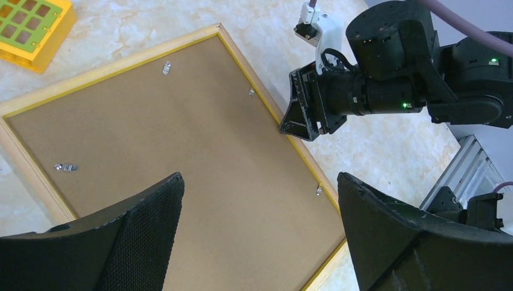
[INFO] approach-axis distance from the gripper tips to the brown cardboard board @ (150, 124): 17.7 cm.
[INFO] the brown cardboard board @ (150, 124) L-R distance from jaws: 15.6 cm left.
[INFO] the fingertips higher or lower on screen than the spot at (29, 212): Higher.
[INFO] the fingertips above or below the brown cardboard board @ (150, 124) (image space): Below.
